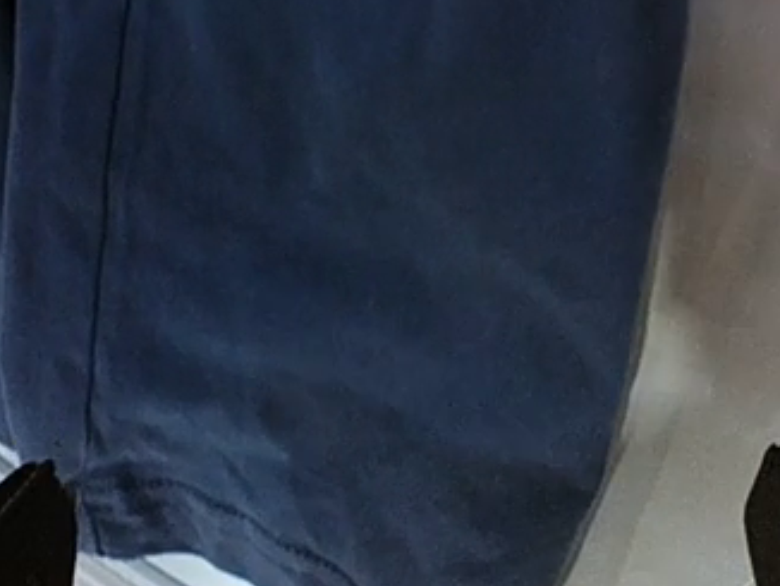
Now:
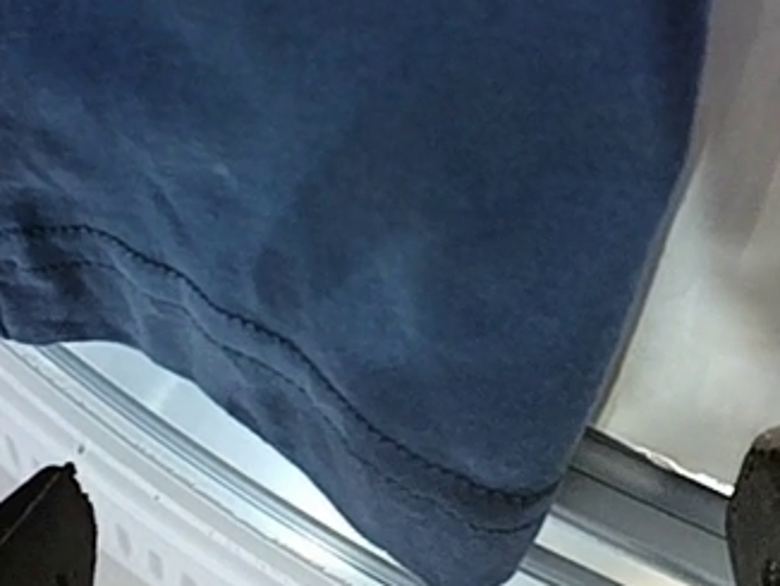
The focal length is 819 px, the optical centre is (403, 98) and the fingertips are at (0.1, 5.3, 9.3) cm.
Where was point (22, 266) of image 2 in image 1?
[118, 509]
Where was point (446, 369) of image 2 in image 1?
out of view
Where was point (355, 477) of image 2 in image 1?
out of view
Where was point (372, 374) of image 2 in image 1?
out of view
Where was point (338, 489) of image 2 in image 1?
out of view
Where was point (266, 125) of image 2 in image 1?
[323, 440]
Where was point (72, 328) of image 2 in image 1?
[153, 546]
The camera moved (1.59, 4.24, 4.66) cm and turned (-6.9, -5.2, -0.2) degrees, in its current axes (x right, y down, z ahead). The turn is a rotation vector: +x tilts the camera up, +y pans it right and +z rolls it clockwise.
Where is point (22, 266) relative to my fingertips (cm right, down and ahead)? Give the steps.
Same point in image 1: (118, 509)
Lens distortion: large, but it mostly cancels out here
With the camera's turn undone = (118, 509) rotated by (6.9, 5.2, 0.2) degrees = (210, 382)
Disparity in x = 210 - 22 = 188 px
Pixels from centre = 210 - 403 = -193 px
Depth = (focal length × move right - pixels from centre × move ahead) / disparity = (819 × 1.59 - (-193) × 4.66) / 188 = (1302.21 - (-899.38)) / 188 = 2201.59 / 188 = 11.7 cm
Right of the camera ≈ -6.0 cm
Down from the camera ≈ 2.6 cm
From the fingertips = (right, down, depth) - fingertips = (-6.0, 2.6, 11.7) - (0.1, 5.3, 9.3) = (-6.1, -2.7, 2.4) cm
Between the fingers? no
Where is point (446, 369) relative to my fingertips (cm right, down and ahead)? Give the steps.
Same point in image 1: out of view, so can't triangulate
Depth by eye ≈ 9.8 cm
Right of the camera ≈ 0.5 cm
Down from the camera ≈ 3.4 cm
From the fingertips = (right, down, depth) - fingertips = (0.5, 3.4, 9.8) - (0.1, 5.3, 9.3) = (0.4, -1.9, 0.5) cm
Between the fingers? maybe
